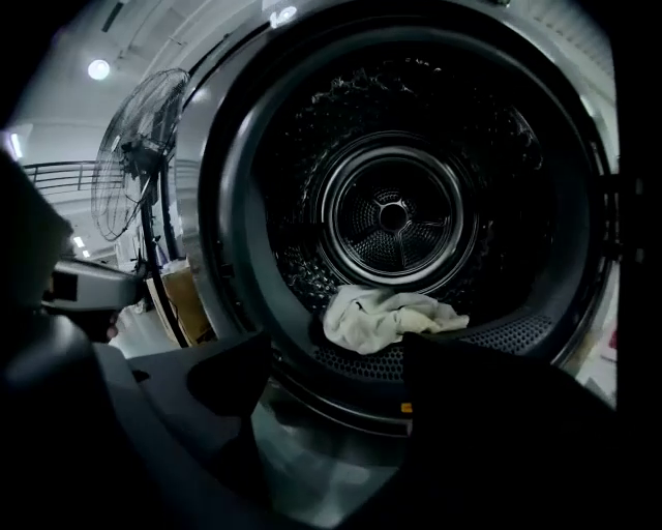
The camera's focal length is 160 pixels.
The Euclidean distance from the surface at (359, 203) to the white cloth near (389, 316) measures 17.8in.
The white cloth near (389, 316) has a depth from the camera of 7.1in.
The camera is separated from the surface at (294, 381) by 6.1in.
